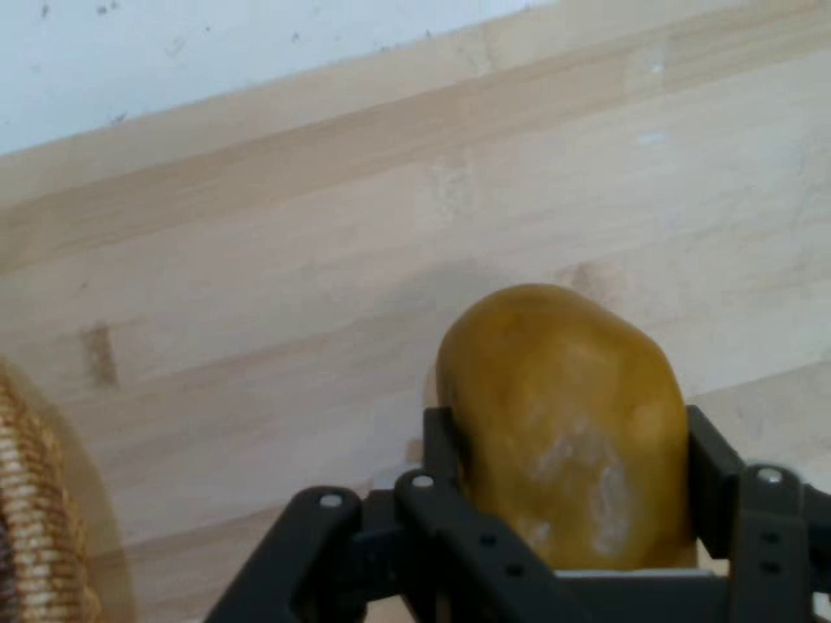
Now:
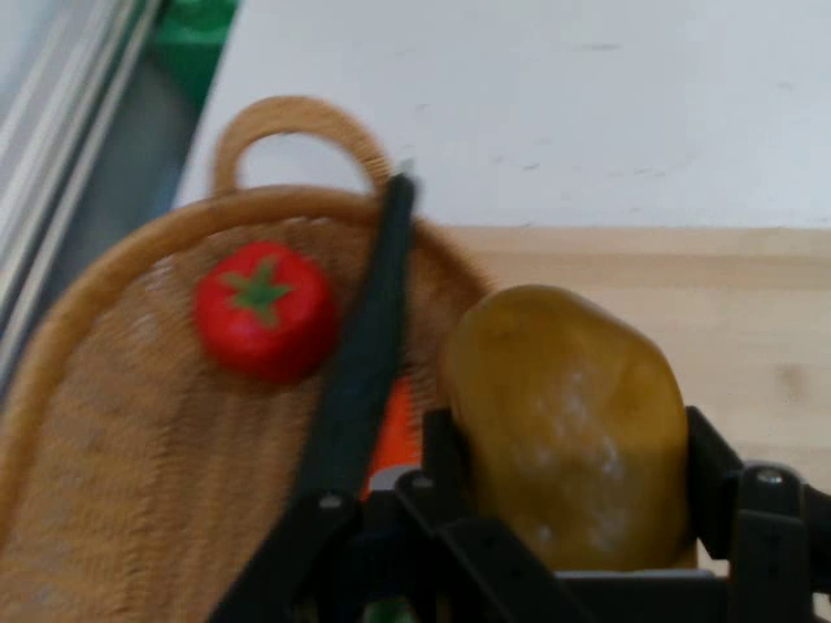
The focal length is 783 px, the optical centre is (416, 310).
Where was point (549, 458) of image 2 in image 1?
moved
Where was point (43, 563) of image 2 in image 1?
out of view
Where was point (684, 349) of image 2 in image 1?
[410, 287]
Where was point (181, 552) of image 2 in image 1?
out of view
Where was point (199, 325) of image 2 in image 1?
out of view
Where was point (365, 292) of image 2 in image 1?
out of view
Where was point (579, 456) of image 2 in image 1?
moved
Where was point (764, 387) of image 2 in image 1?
hidden
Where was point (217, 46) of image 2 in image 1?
out of view
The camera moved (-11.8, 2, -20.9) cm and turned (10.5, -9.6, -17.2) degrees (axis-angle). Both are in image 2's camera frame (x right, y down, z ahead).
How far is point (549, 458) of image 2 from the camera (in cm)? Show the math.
In image 1: it moved, so can't triangulate
Depth ≈ 15.1 cm
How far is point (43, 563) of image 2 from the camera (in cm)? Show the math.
In image 1: out of view, so can't triangulate
Depth ≈ 39.9 cm
